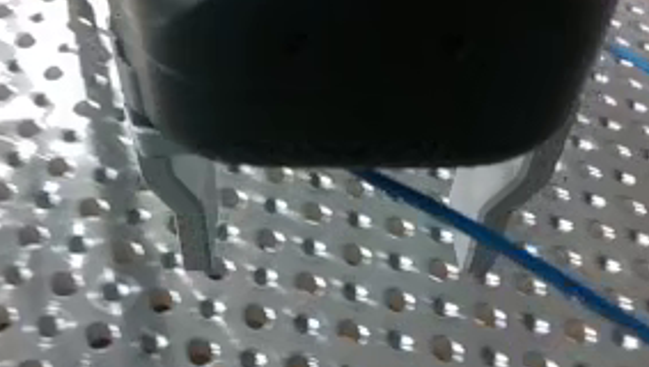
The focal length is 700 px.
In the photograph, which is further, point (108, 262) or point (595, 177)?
point (595, 177)

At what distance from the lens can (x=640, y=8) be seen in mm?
348

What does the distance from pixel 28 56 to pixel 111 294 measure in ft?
0.355

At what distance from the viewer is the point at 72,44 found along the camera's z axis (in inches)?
10.37

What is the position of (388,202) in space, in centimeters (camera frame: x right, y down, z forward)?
(2.2, 0.7, 24.1)

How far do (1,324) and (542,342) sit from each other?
15.9 centimetres

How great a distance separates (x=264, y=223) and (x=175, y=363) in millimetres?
56

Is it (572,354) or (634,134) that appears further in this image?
(634,134)

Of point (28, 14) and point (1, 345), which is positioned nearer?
point (1, 345)

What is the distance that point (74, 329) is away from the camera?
0.191 metres

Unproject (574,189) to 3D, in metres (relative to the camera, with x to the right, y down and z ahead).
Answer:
(0.091, 0.002, 0.261)

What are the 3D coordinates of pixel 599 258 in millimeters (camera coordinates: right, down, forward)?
(93, 26, 242)

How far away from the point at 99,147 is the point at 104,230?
3.5cm

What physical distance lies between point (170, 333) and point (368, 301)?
0.060 metres

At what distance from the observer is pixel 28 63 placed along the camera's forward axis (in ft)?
0.833

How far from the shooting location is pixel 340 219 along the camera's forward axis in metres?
0.233

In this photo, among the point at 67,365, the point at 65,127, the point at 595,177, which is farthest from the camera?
the point at 595,177

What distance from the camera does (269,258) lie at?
0.715 feet

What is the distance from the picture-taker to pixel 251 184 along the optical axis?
0.772 ft

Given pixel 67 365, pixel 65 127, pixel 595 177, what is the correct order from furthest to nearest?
1. pixel 595 177
2. pixel 65 127
3. pixel 67 365

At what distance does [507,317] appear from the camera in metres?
0.219

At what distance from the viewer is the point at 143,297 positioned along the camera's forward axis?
201 millimetres

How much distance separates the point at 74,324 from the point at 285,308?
61mm
